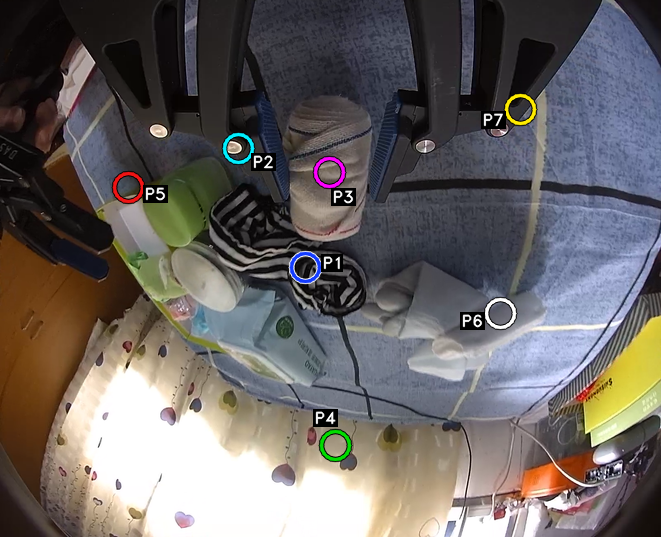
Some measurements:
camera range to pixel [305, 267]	0.176 m
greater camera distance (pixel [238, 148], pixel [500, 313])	pixel [500, 313]
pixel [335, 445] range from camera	0.478 m
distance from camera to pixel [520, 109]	0.051 m
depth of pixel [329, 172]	0.115 m
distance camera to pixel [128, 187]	0.228 m
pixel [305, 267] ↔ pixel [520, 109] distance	0.155 m
